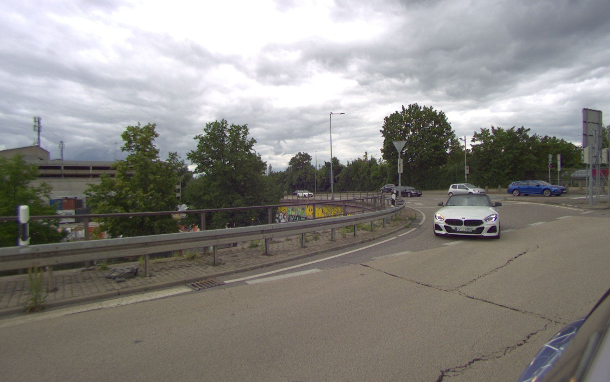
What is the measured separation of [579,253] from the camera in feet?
22.9

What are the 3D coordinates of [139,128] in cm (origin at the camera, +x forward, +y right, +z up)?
(2623, -1344, 470)

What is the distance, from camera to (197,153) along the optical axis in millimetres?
28204

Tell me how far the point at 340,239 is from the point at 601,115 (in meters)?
21.3

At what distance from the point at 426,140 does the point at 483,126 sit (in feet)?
34.3

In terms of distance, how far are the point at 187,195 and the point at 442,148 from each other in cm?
4488

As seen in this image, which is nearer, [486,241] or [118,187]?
[486,241]

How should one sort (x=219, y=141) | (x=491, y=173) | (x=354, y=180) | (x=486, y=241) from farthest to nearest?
(x=354, y=180)
(x=491, y=173)
(x=219, y=141)
(x=486, y=241)

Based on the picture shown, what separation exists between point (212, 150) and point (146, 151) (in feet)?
17.6

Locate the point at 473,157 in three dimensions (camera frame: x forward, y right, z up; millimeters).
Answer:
(52790, 28902, 4811)

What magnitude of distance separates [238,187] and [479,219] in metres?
24.0

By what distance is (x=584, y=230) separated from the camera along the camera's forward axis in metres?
9.99

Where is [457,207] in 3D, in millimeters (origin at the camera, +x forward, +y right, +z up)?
(10064, 5001, -609)

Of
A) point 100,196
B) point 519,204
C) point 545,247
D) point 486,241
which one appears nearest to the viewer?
point 545,247

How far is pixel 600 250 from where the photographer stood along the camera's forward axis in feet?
23.9

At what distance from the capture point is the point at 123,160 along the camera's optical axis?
2683cm

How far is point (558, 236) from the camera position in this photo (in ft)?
30.5

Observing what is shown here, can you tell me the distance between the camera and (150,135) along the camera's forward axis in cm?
2753

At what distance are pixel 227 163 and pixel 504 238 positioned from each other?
26.3m

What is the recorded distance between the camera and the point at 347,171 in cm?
7893

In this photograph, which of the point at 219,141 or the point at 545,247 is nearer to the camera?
the point at 545,247

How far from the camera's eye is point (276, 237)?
9179mm
